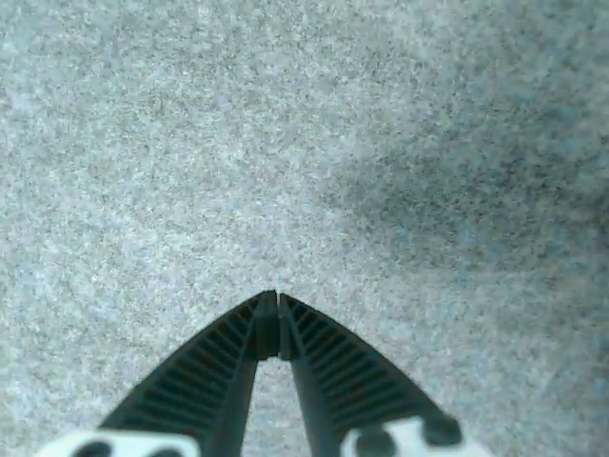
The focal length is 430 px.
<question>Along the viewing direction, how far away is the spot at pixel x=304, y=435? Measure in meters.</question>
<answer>approximately 0.201 m</answer>
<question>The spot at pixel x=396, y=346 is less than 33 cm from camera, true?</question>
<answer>yes</answer>
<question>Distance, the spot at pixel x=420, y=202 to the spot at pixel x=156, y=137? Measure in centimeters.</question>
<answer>approximately 11.5 cm</answer>
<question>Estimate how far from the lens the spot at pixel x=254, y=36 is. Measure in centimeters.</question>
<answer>approximately 17.2 cm</answer>
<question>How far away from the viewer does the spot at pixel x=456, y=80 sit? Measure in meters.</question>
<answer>approximately 0.166 m</answer>
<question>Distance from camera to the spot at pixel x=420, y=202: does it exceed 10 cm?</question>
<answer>yes</answer>
